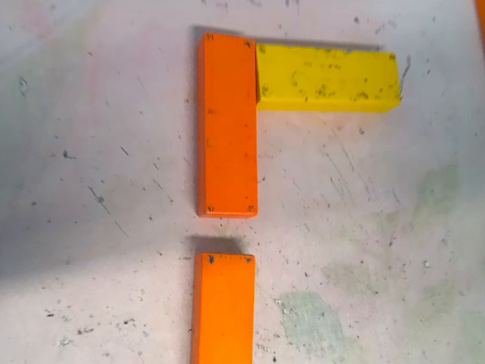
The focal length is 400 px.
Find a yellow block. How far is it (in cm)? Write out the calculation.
Location: (327, 77)
Edge pixels: (328, 111), (329, 49)
Span in pixels = sqrt((329 - 328)^2 + (111 - 49)^2) = 62 px
True span ≈ 3.2 cm
Depth = focal length * true span / span in pixels = 400 * 3.2 / 62 = 20.6 cm
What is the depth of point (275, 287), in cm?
22.0
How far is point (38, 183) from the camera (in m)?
0.191
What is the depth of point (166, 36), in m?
0.213
